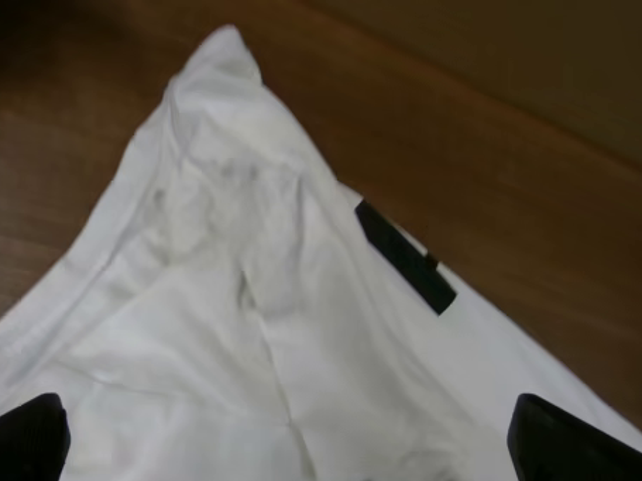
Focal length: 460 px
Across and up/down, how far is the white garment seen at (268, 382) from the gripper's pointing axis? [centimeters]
To center the white garment seen at (268, 382) on the tool axis, the gripper moves 1.2 cm left and 9.5 cm down.
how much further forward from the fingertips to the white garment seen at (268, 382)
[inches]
4.6 in from the fingertips.
